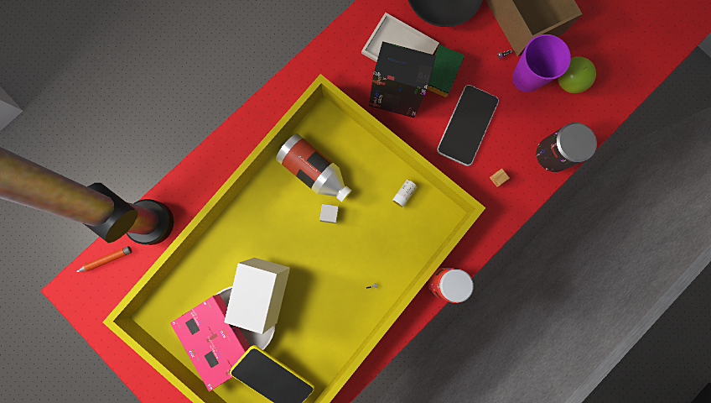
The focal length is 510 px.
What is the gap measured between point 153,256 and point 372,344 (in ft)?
1.50

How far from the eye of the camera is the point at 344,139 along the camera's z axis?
3.381 ft

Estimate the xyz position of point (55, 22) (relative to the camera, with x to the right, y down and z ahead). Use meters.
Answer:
(-1.155, -0.690, 1.969)

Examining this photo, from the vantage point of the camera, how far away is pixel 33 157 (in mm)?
1903

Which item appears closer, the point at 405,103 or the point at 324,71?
the point at 405,103

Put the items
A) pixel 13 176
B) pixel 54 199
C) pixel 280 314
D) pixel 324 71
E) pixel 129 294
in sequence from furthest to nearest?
pixel 324 71 > pixel 280 314 > pixel 129 294 > pixel 54 199 > pixel 13 176

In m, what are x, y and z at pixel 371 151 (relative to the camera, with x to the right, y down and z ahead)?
(0.033, -0.100, 1.028)

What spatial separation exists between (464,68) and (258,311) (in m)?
0.63

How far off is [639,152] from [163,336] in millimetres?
1553

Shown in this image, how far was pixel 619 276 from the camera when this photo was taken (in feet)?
3.50

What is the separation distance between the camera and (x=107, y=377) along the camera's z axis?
1.81 metres

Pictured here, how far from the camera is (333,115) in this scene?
103.6cm

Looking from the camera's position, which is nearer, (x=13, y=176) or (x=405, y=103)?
(x=13, y=176)

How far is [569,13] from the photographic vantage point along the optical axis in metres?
1.01

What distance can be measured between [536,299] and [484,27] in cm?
71.6

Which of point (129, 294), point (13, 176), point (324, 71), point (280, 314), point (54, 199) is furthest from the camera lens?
point (324, 71)

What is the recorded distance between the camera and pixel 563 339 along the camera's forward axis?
103.9cm

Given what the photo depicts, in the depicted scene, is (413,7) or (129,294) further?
(413,7)

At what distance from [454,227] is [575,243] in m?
0.63

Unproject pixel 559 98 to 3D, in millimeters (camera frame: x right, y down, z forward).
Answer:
(420, -211, 1051)

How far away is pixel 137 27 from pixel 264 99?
122.8 centimetres

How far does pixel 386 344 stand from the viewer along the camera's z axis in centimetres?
98.5

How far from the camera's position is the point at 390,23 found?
1.06 metres
